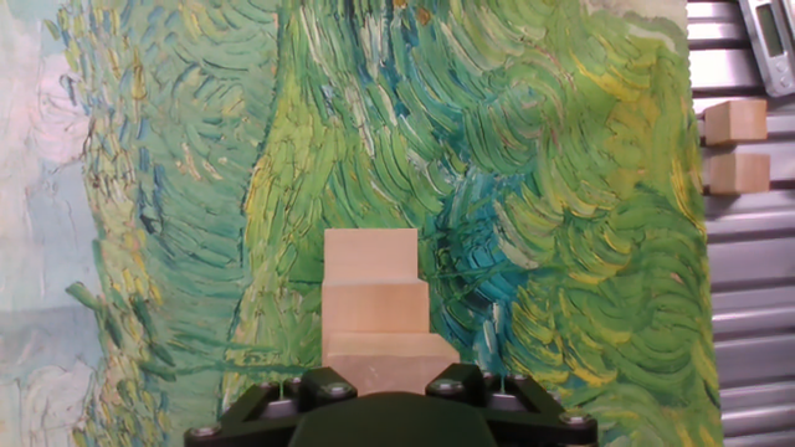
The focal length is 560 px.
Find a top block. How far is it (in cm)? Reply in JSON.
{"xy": [370, 255], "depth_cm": 35.8}
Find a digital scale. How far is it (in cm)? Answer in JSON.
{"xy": [774, 45], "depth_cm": 45.0}
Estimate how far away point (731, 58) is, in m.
0.463
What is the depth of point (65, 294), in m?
0.388
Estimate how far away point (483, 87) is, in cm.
43.2
